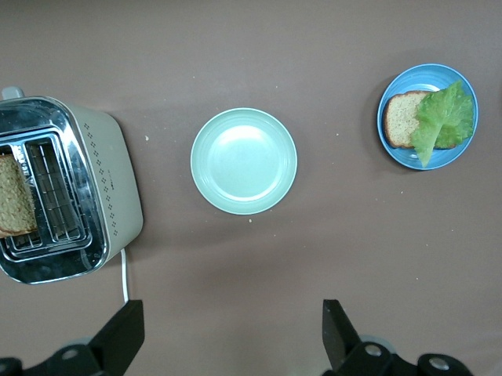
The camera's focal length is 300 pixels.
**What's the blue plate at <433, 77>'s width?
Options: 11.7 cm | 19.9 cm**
19.9 cm

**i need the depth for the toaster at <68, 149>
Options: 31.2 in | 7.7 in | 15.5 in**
15.5 in

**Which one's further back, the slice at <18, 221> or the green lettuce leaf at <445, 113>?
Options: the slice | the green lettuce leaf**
the green lettuce leaf

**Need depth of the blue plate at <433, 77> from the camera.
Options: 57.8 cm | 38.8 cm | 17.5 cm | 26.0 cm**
57.8 cm

